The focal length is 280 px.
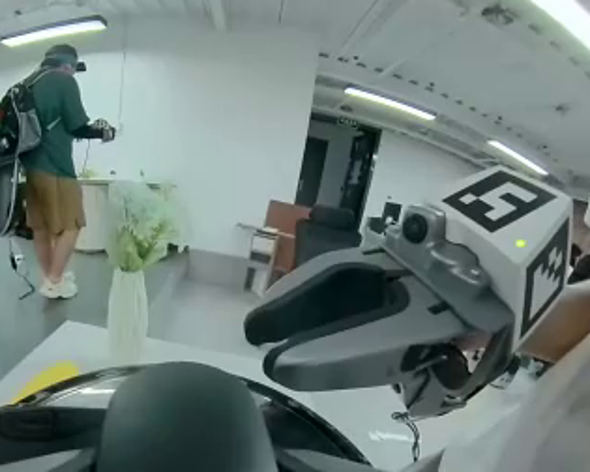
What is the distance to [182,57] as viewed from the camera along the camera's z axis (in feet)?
8.935

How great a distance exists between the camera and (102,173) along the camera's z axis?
106.59 inches

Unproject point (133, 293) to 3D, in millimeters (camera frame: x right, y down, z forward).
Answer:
(-255, 85, 400)

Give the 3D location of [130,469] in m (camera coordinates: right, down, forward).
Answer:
(-0.046, 0.072, 0.058)

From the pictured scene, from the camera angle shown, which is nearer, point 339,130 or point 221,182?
point 221,182

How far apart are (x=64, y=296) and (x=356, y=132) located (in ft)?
19.418

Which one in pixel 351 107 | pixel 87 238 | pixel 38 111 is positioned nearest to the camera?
pixel 38 111

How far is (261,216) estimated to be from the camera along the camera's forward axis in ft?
10.258

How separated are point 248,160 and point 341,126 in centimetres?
358.2

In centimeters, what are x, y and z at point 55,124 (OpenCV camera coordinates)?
(-124.9, -73.3, 123.0)

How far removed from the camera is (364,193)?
19.183ft

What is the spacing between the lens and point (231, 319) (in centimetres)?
229.2

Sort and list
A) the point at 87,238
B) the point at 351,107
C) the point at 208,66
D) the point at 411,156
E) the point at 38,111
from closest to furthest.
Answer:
the point at 38,111, the point at 87,238, the point at 208,66, the point at 351,107, the point at 411,156

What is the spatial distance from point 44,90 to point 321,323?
1861 mm

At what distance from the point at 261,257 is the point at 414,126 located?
4.190 meters

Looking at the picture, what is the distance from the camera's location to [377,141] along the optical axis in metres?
5.662

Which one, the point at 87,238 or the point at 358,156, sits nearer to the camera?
the point at 87,238

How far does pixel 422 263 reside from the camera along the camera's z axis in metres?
0.188

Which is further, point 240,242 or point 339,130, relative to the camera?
point 339,130

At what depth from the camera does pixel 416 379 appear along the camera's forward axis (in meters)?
0.183

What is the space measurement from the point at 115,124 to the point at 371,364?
134.93 inches

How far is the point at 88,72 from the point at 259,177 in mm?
2231

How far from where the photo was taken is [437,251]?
0.182m
